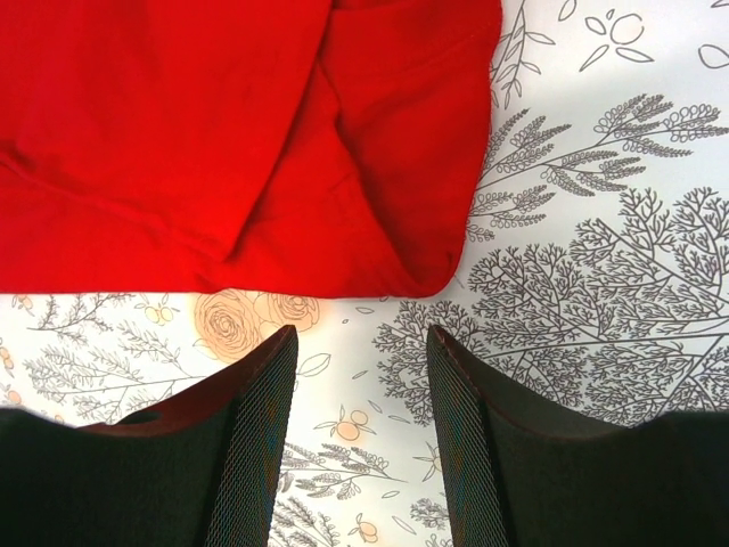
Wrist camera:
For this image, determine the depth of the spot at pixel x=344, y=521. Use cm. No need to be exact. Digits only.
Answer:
23
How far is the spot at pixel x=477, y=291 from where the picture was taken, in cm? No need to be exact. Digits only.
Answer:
17
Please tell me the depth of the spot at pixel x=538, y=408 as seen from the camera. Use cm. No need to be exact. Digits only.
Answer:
8
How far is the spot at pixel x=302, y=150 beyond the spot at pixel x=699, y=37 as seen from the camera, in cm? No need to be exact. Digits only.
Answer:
4
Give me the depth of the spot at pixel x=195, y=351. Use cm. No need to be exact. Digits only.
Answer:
23
